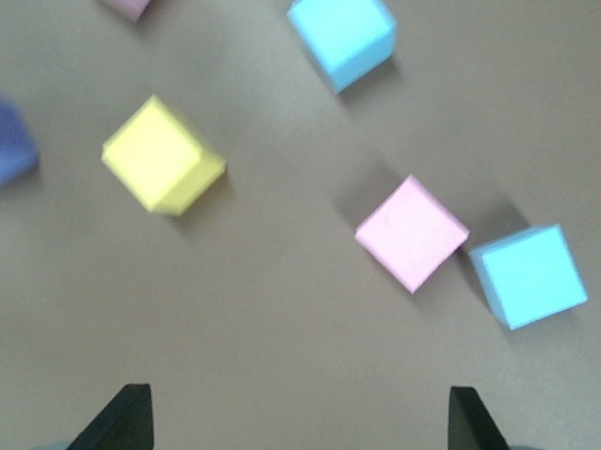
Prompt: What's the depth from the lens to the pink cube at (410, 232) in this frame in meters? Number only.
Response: 0.380

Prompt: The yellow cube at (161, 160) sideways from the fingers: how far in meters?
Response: 0.124 left

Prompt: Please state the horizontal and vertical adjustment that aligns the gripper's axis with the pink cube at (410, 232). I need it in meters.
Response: 0.069 right, 0.037 up

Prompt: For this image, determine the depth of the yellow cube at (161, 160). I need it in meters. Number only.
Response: 0.398

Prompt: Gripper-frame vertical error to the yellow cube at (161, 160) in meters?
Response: 0.092 up

